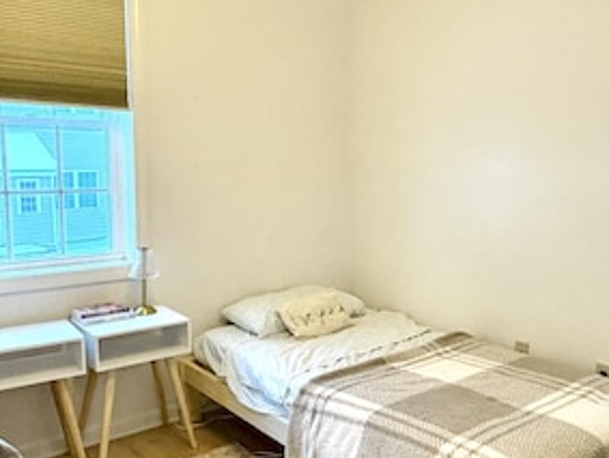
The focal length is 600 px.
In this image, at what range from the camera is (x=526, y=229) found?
9.12 ft

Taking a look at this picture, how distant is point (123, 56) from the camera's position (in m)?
2.97

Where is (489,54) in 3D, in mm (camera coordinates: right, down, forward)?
(923, -856, 2883)

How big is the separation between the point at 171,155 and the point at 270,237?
0.73 metres

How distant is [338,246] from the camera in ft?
12.5

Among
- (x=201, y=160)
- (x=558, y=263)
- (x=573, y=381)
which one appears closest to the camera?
(x=573, y=381)

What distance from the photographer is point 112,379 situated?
8.97 feet

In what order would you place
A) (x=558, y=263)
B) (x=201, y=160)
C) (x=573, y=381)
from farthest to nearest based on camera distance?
1. (x=201, y=160)
2. (x=558, y=263)
3. (x=573, y=381)

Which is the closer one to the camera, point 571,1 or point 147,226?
point 571,1

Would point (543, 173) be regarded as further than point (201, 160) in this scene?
No

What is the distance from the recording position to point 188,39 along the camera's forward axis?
3.14 m

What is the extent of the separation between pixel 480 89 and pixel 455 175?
0.46 metres

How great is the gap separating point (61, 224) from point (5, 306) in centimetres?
43

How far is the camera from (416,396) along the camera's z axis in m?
2.17

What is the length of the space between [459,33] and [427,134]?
1.80 ft

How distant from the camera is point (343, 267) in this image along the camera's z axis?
3828 millimetres

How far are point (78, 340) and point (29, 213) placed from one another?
0.64 meters

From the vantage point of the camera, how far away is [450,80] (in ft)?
10.2

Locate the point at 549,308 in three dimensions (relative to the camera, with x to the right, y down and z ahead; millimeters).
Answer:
(1158, 373, 2695)

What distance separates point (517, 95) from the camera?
278 cm

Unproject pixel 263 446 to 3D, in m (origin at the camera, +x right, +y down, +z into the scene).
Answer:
(-0.18, 1.07, 3.01)

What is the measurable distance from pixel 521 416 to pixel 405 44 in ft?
7.09

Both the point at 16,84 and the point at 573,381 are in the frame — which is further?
the point at 16,84
